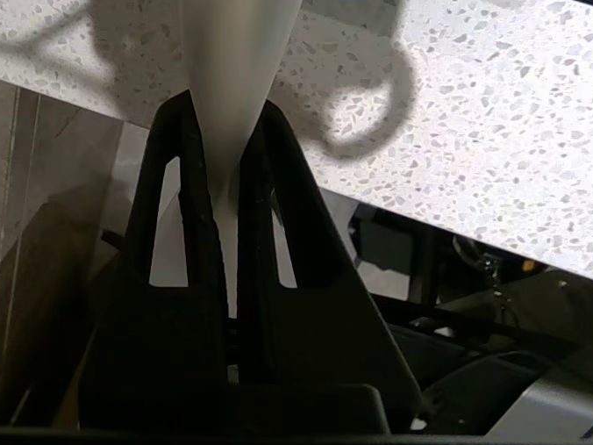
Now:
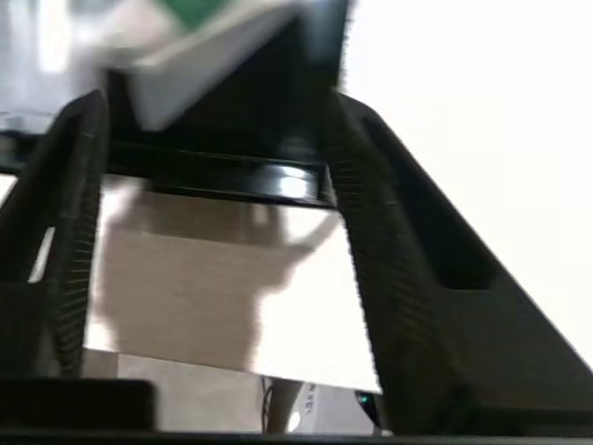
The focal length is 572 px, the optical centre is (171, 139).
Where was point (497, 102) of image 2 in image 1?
out of view
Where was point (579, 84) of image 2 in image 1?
out of view
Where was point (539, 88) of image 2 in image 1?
out of view
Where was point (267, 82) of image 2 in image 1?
out of view
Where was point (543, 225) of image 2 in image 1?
out of view
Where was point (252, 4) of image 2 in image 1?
out of view
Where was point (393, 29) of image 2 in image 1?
out of view
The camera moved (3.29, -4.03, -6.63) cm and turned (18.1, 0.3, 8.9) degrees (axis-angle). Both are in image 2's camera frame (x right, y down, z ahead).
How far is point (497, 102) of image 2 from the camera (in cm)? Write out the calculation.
Same point in image 1: out of view, so can't triangulate
Depth by eye ~ 25.3 cm
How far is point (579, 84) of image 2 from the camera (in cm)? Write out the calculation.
Same point in image 1: out of view, so can't triangulate
Depth by eye ~ 24.6 cm
